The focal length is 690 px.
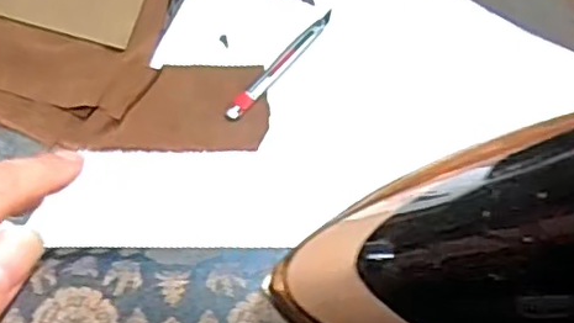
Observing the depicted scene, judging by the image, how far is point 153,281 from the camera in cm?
20.0

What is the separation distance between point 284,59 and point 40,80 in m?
0.24

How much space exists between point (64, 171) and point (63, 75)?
459 mm

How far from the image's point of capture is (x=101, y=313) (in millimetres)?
197

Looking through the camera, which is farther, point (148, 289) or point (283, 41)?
point (283, 41)

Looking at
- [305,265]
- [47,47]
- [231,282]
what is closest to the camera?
[305,265]

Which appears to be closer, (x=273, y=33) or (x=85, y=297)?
(x=85, y=297)

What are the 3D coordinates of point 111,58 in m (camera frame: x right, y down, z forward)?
(-0.169, -0.100, 0.664)

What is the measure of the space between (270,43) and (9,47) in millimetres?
257

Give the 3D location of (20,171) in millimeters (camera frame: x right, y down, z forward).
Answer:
(-81, 3, 210)

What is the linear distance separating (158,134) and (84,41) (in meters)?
0.11

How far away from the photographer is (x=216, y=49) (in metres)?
0.71

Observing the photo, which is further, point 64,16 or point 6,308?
point 64,16

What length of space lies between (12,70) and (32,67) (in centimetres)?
1.9

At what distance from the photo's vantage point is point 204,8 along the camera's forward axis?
71.9cm

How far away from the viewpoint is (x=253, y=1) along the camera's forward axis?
727 millimetres

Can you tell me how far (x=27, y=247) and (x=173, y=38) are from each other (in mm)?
533

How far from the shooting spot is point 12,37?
65.7 cm

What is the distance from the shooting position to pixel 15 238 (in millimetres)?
192

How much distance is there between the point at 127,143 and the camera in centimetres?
67.6

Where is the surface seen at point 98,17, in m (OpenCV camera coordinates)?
(-0.184, -0.140, 0.669)

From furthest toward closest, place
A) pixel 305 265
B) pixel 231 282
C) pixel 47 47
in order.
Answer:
pixel 47 47 > pixel 231 282 > pixel 305 265

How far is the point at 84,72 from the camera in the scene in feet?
2.16
